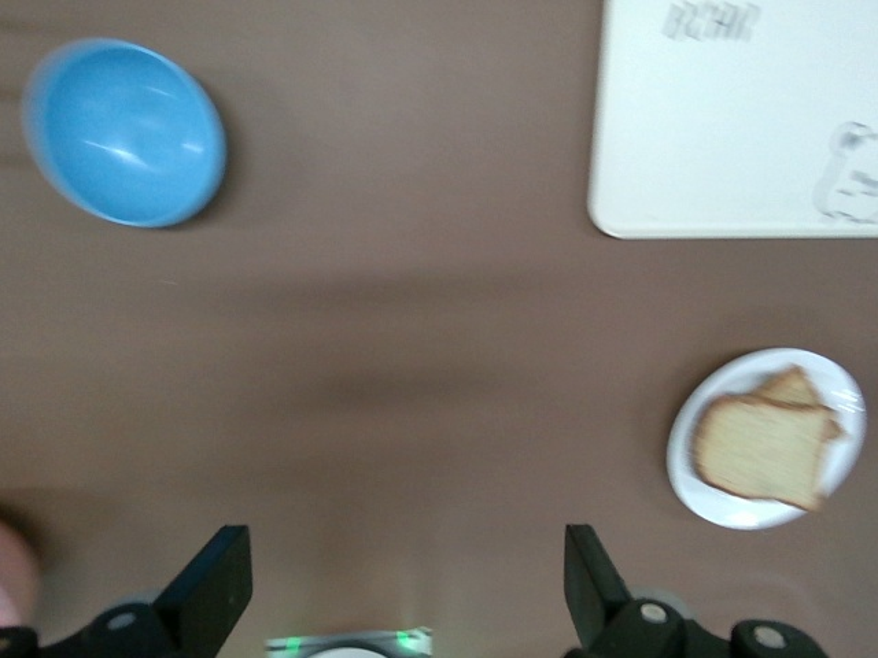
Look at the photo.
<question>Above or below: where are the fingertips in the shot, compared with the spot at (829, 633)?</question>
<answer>above</answer>
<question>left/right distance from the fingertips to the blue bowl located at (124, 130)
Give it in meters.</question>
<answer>left 0.258 meters</answer>
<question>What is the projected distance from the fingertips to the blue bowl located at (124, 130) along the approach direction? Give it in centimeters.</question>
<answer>29.6 centimeters</answer>
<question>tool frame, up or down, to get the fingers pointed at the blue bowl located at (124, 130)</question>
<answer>up</answer>
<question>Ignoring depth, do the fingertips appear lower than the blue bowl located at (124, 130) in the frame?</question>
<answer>yes</answer>
